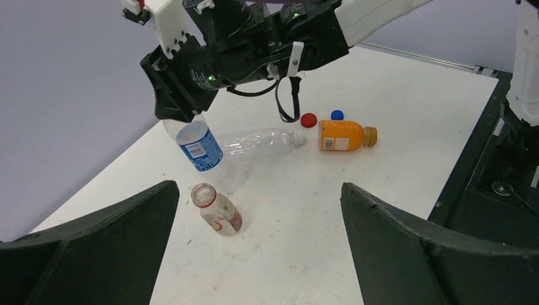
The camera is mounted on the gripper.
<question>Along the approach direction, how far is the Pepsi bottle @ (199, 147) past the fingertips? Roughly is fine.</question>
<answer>22 cm</answer>
